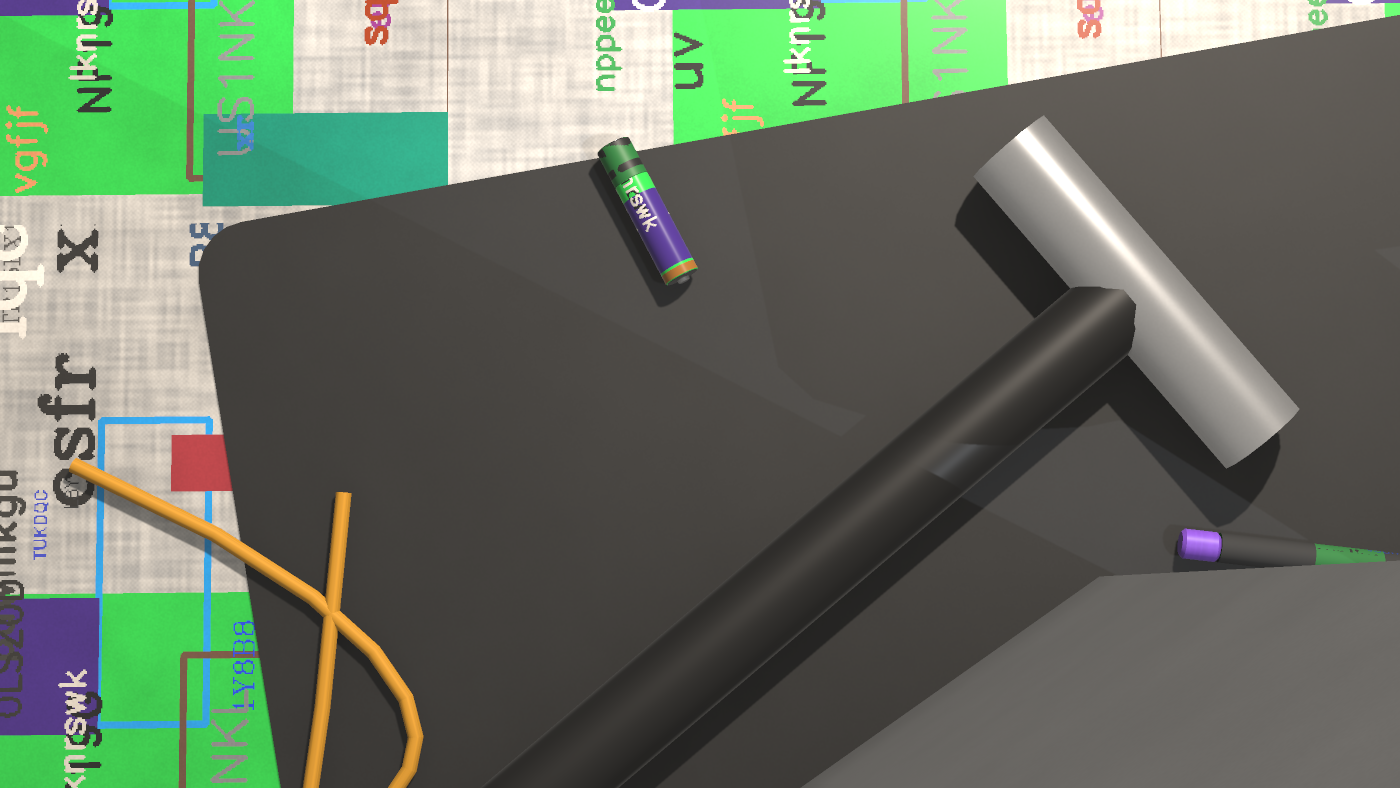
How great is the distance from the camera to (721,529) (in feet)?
2.088

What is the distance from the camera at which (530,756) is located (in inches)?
24.03

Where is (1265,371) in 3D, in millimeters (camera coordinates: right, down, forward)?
(160, -6, 621)

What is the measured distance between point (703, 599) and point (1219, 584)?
0.618 feet

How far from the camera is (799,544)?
0.612m

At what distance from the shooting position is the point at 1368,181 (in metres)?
0.646

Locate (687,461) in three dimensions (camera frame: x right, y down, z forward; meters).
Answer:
(-0.004, 0.020, 0.638)

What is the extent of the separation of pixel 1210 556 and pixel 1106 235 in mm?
97

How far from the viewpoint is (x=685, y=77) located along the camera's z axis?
2.130ft

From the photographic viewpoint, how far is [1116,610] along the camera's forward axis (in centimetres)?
53.9

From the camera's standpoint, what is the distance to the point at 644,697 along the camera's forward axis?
607 mm

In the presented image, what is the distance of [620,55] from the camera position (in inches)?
25.58

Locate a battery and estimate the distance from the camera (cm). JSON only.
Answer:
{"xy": [647, 211], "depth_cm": 63.4}

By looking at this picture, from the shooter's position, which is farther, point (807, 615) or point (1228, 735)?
point (807, 615)

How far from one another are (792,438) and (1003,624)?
0.081m

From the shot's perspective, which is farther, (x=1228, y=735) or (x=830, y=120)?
(x=830, y=120)

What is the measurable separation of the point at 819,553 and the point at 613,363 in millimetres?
85
